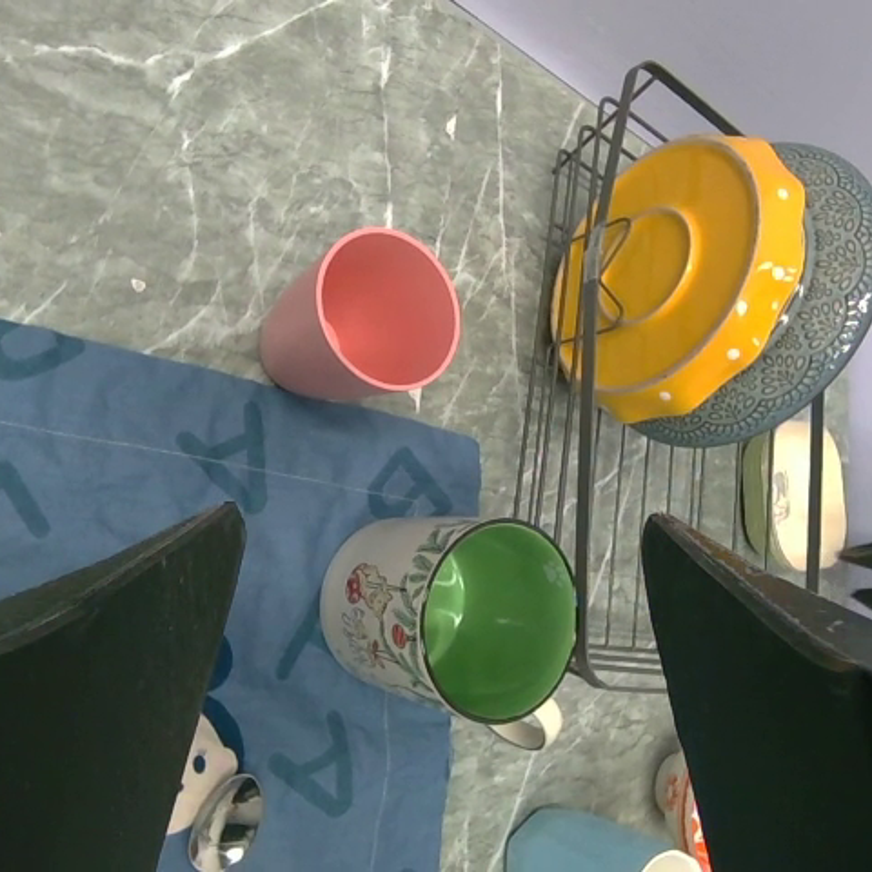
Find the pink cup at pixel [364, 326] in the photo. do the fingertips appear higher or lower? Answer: Lower.
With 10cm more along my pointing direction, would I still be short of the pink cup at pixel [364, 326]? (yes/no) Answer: Yes.
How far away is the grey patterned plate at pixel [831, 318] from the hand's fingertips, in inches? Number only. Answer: 13.5
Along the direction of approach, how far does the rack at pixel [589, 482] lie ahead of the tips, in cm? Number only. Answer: 16.8
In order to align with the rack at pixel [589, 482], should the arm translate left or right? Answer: right
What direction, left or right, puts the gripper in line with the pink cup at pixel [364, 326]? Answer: left
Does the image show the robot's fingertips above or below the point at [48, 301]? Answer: Below.
